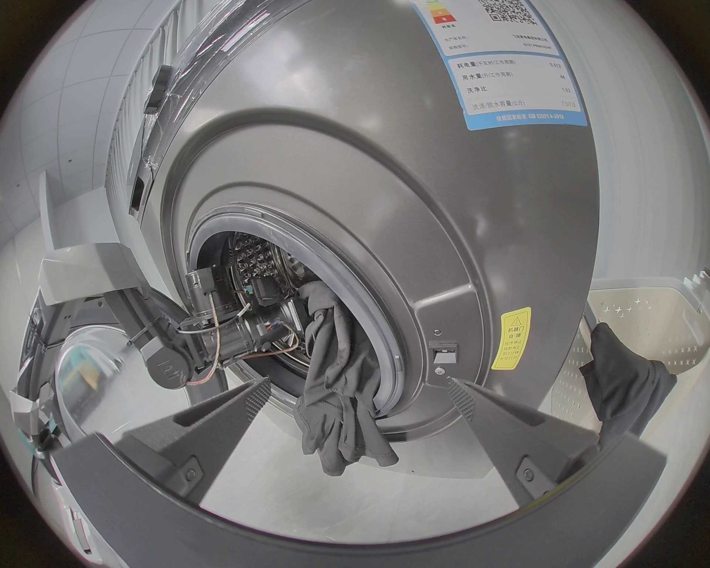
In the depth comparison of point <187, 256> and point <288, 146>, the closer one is point <288, 146>.
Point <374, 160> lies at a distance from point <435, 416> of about 242 mm.
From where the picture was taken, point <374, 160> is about 86 mm away.
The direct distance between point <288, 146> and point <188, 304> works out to 354 mm.
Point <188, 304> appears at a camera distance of 289 mm.
